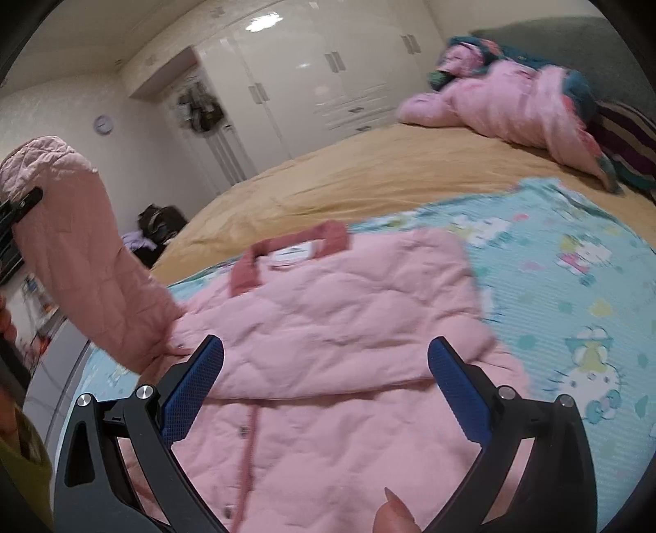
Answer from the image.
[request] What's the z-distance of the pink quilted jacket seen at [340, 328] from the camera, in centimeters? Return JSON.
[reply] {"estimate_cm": 24.1}
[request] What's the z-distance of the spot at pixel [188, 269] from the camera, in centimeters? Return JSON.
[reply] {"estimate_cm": 70.9}
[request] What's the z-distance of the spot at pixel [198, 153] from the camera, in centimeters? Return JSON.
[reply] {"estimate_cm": 277.1}
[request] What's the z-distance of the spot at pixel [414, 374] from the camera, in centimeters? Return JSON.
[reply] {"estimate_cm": 19.4}
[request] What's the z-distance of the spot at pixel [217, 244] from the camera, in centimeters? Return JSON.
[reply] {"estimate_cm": 75.8}
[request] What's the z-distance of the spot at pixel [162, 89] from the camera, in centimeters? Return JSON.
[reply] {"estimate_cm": 209.7}
